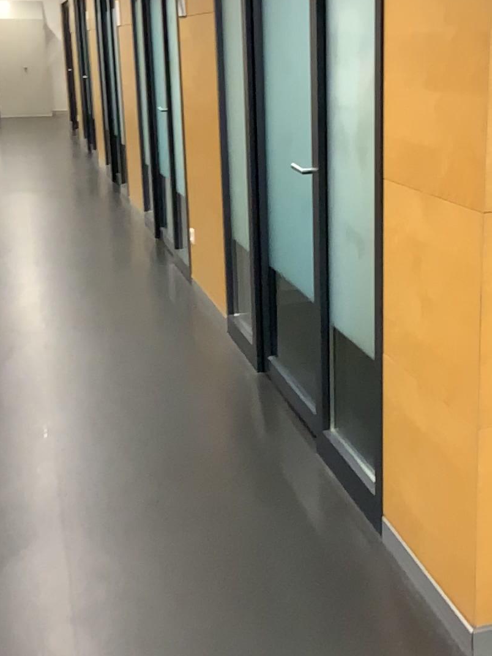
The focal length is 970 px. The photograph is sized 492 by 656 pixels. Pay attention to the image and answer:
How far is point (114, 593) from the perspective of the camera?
8.82 ft

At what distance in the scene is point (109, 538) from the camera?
9.76 feet

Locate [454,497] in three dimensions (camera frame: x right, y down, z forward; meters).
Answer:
(0.48, 0.39, 2.24)

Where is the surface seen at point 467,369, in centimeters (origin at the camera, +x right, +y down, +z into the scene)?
(49, 9, 215)

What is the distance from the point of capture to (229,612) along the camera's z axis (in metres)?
2.58

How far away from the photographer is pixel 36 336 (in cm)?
495

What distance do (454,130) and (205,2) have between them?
290 cm

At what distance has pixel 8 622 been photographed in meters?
2.59

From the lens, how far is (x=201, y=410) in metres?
3.94

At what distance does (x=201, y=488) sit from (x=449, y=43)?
180cm

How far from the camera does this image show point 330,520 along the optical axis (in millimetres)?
3023

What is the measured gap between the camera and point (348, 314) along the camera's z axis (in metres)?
3.13

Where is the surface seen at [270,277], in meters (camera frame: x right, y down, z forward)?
(0.10, -0.22, 4.14)

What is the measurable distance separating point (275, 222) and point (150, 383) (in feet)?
2.93

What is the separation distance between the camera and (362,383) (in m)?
3.06
